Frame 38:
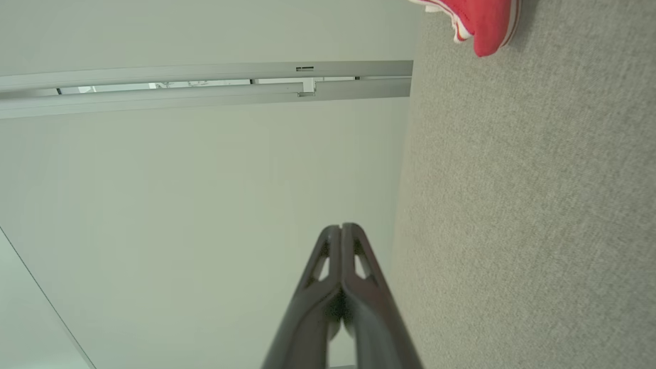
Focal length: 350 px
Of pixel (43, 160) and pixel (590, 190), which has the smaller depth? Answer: Pixel (590, 190).
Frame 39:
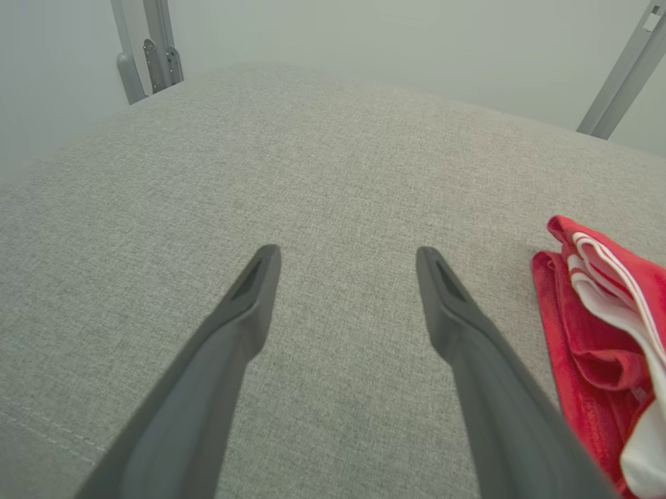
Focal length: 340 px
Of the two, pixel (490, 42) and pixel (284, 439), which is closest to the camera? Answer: Pixel (284, 439).
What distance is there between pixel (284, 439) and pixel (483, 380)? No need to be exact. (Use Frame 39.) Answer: 5 in.
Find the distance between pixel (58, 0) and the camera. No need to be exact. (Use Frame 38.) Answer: 24 in.
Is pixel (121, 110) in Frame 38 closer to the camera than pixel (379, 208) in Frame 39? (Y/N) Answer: N.
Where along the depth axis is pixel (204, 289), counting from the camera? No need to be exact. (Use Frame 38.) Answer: 36 in.
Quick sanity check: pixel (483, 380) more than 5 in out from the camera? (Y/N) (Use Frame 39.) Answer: N.
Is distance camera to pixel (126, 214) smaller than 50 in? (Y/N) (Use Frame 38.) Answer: Y.
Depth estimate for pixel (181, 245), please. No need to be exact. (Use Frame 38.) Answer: 33 in.
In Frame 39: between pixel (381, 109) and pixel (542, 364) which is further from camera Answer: Pixel (381, 109).
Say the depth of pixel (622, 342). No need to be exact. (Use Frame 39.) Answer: 6 in.
